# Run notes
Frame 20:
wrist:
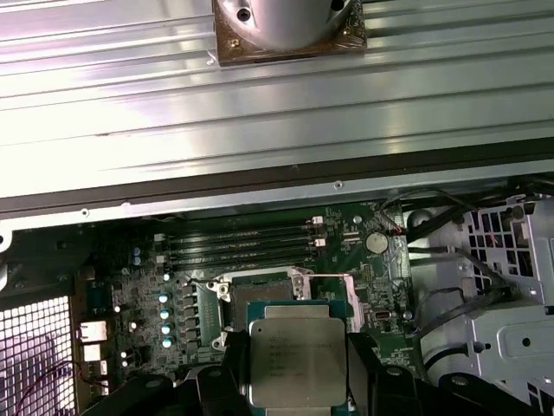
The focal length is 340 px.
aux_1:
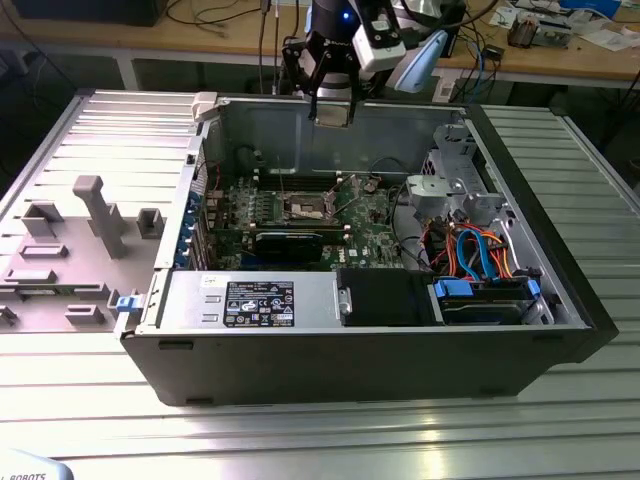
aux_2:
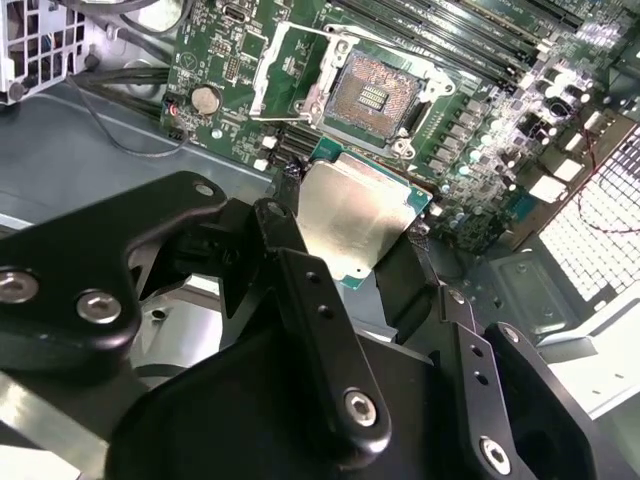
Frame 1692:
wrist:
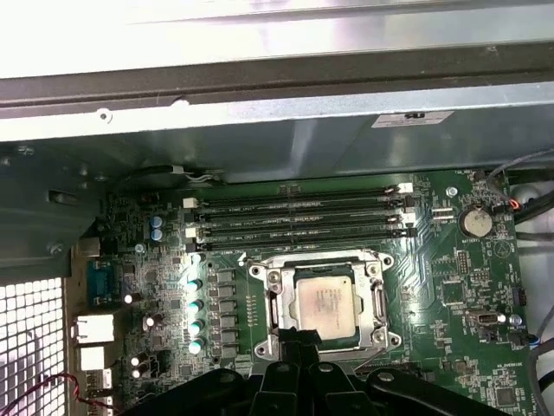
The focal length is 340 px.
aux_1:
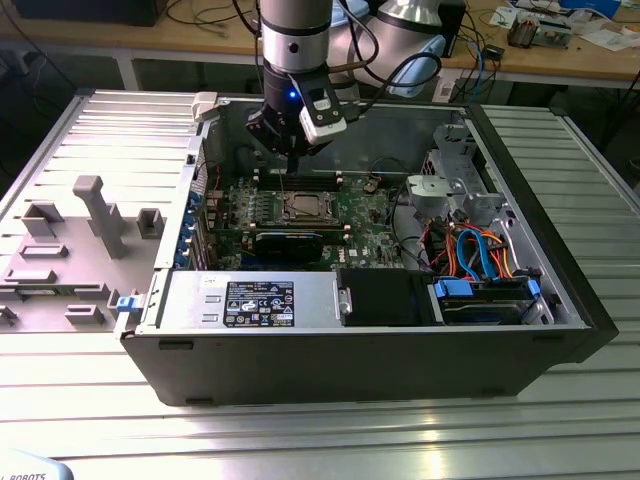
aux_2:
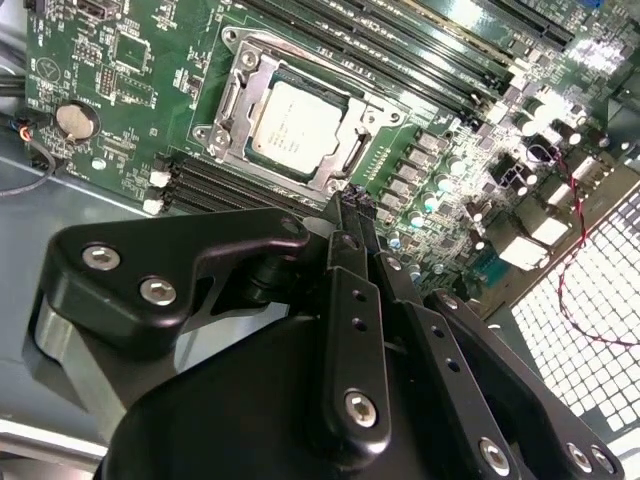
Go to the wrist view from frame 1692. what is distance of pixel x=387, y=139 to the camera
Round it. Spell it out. seventeen centimetres
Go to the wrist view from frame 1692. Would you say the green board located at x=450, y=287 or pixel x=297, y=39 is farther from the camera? pixel x=297, y=39
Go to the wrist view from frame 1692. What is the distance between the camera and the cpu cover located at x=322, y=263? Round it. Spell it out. twenty-four centimetres
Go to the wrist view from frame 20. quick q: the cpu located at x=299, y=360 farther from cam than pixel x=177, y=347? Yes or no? no
